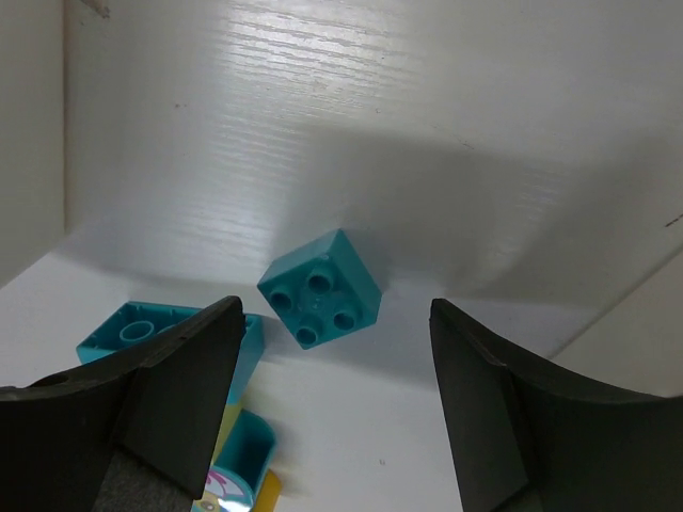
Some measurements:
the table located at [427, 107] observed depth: 12.8 cm.
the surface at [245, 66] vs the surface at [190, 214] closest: The surface at [245, 66].
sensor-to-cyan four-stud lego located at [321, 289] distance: 14.2 cm.
